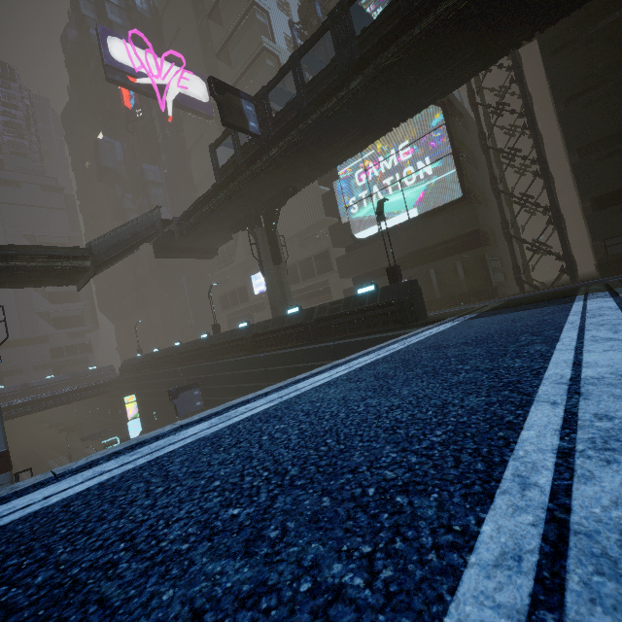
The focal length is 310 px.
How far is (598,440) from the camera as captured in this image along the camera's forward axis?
156 centimetres

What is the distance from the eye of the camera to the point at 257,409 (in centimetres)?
393

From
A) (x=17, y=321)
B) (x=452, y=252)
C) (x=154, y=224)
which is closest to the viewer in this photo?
(x=452, y=252)

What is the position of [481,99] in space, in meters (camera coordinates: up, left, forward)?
(16.11, -13.00, 23.70)

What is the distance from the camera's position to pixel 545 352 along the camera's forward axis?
11.7 feet

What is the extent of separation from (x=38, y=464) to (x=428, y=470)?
75832 millimetres

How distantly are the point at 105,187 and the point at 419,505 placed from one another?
325ft

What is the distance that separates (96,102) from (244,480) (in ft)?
301

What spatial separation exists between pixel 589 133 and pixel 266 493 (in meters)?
23.7

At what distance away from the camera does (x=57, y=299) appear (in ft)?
239

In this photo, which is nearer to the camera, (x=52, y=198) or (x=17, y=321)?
(x=17, y=321)

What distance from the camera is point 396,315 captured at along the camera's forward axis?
46.5ft

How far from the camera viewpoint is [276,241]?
2366cm

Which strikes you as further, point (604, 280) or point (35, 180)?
point (35, 180)

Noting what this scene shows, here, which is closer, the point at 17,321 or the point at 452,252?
the point at 452,252

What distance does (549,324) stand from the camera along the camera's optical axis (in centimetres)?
549

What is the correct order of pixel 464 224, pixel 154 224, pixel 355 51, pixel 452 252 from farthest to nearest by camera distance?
pixel 154 224 > pixel 452 252 > pixel 464 224 > pixel 355 51

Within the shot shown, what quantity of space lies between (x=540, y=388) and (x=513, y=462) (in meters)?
1.24

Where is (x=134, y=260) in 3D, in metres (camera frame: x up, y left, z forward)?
(10.11, 35.64, 62.84)

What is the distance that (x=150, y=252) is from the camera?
191ft

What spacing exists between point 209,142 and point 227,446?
54178 millimetres

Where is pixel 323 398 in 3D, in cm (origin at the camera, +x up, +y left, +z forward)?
(-105, -15, 372)

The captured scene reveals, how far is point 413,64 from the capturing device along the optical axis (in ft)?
44.7
